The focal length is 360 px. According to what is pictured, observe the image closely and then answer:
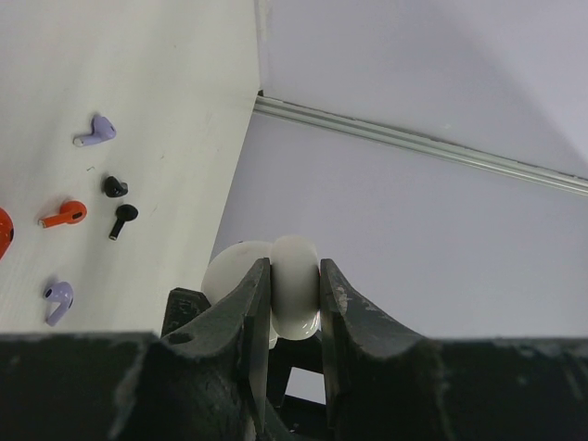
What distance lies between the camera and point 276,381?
0.744ft

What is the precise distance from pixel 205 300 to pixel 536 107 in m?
0.769

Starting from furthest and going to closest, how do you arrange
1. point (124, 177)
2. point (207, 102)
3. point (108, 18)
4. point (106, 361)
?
point (207, 102) → point (124, 177) → point (108, 18) → point (106, 361)

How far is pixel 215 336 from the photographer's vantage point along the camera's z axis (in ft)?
0.245

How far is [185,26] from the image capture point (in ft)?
1.148

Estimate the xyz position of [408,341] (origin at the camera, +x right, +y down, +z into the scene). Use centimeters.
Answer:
(2.2, 2.4, 7.0)

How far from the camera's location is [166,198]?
16.48 inches

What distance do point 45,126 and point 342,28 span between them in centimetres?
54.1

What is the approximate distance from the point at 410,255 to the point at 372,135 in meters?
0.298

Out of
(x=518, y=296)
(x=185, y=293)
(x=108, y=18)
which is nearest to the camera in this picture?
(x=185, y=293)

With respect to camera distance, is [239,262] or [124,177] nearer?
[239,262]

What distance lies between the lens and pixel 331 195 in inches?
33.44

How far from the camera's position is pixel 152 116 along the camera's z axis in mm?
332

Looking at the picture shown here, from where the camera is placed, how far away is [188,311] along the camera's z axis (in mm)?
141

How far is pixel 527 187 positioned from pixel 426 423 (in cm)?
100.6

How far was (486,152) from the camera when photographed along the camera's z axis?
86.8cm

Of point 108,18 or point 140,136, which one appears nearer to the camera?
point 108,18

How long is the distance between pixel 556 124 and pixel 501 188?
0.657 feet

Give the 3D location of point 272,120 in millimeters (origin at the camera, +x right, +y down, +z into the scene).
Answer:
(-53, -243, 881)

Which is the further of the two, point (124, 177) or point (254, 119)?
point (254, 119)

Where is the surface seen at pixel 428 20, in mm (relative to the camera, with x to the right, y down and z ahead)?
(207, -307, 545)

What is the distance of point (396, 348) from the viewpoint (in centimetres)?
6.5

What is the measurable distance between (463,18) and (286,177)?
47.0 centimetres
